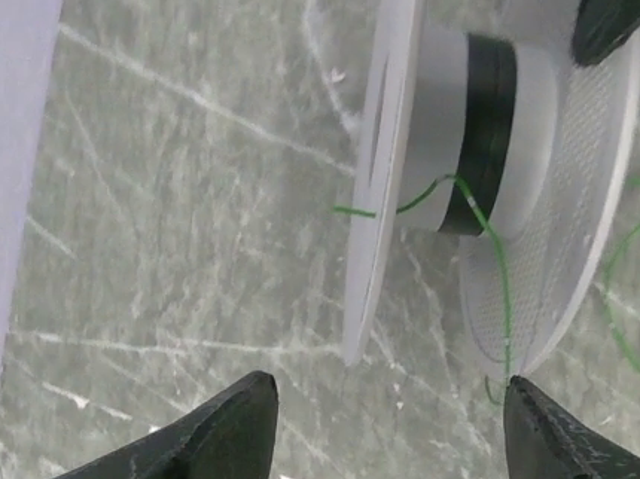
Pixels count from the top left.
[INFO] finger-to-spool gap: 122 millimeters
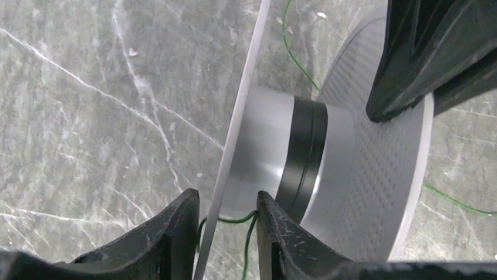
[INFO] finger-to-white perforated spool @ (363, 231) gap: 59 millimeters
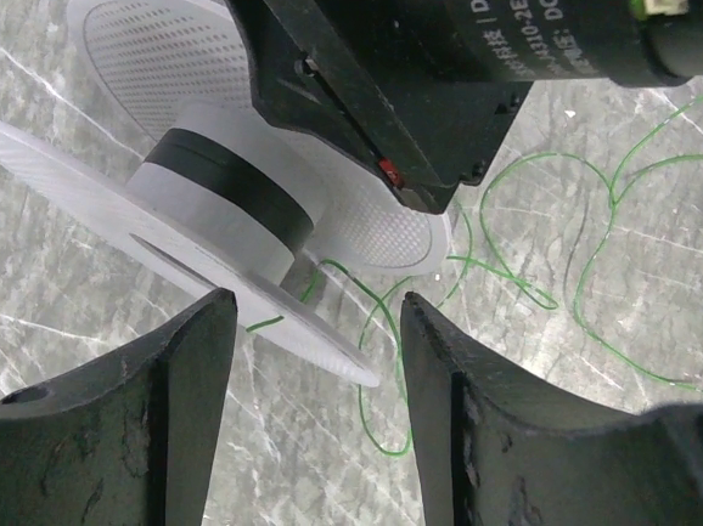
[INFO] finger-to-perforated white spool @ (155, 37) gap: 118 millimeters
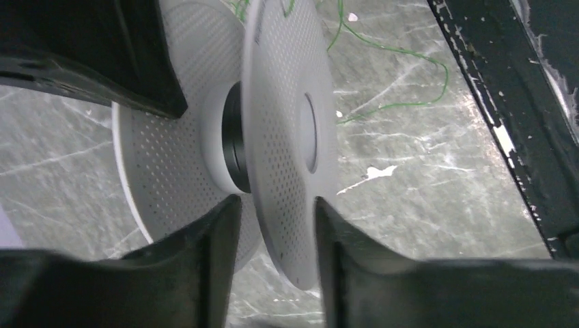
[INFO] finger-to-perforated white spool @ (171, 190) gap: 57 millimeters
